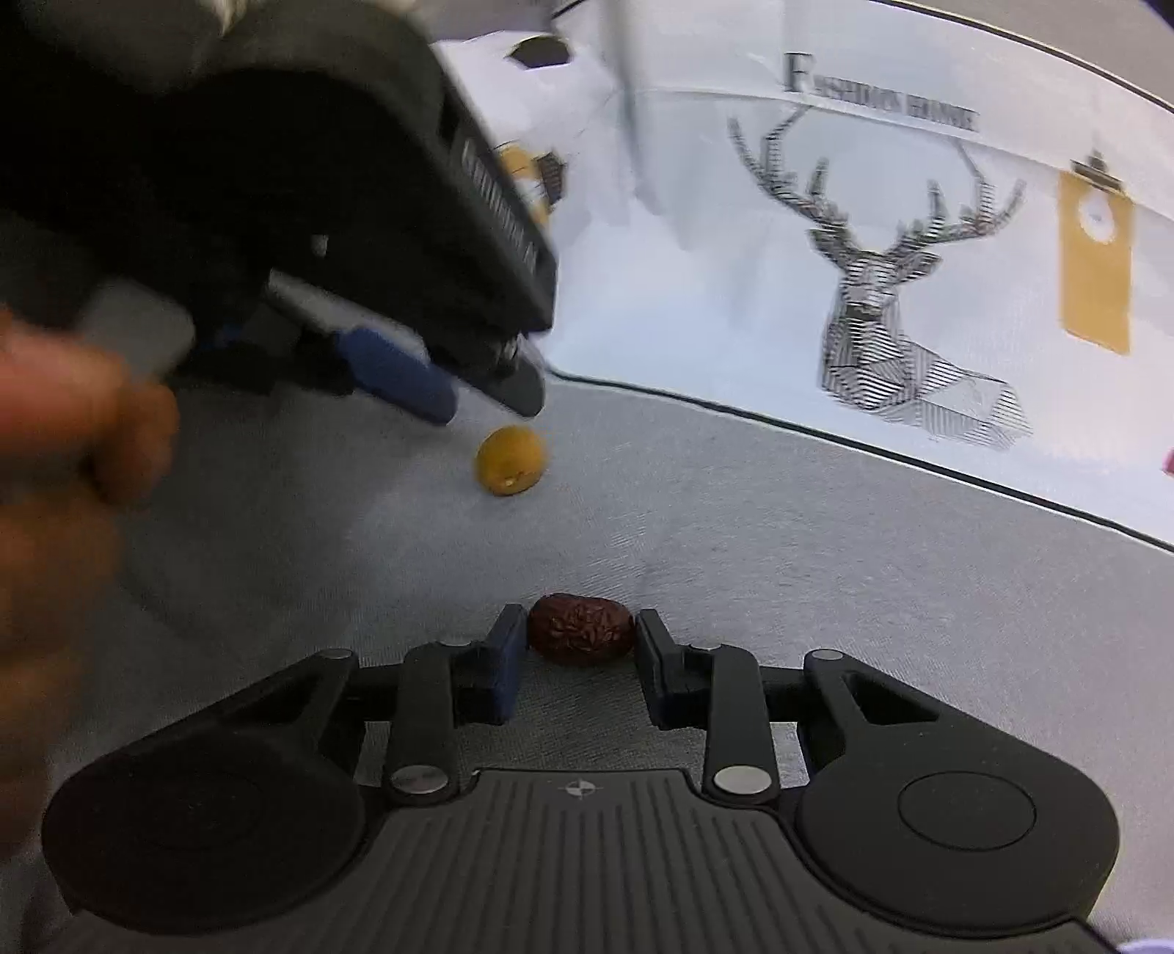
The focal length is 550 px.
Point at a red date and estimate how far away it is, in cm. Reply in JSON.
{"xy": [582, 630], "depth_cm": 13.5}
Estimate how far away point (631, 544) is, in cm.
20.4
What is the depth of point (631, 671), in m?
0.168
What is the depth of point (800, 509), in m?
0.208
